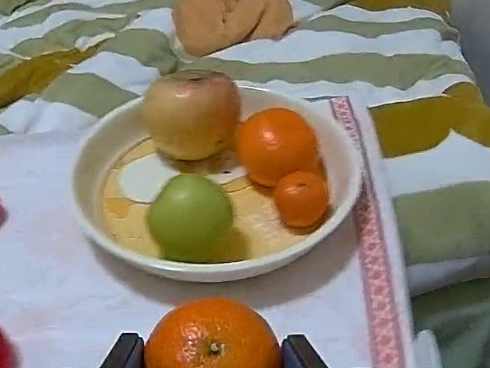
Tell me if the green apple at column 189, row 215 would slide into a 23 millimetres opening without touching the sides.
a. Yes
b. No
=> b.
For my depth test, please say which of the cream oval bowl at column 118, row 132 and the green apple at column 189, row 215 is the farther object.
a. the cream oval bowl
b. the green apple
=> a.
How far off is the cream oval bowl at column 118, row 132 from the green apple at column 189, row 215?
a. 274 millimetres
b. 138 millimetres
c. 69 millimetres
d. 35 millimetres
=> b.
